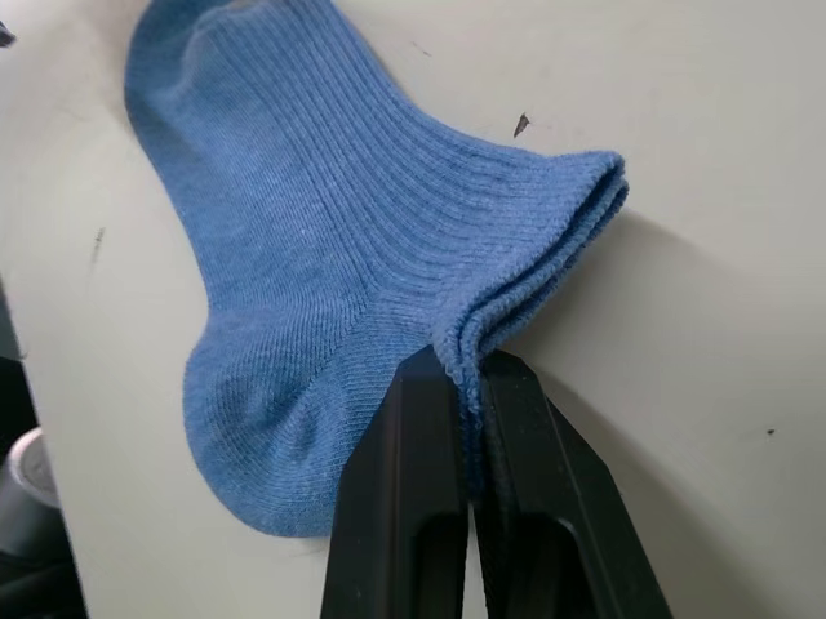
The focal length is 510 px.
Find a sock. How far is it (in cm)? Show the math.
Pixel: (363, 232)
Edges: (195, 460), (395, 85)
Apparent span = √((395 - 195)² + (460 - 85)²) = 425 px
True span ≈ 10.0 cm
Distance from the camera = focal length × true span / apparent span = 510 × 10.0 / 425 = 12.0 cm
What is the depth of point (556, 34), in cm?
12.6
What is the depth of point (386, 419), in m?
0.069
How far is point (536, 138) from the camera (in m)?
0.120
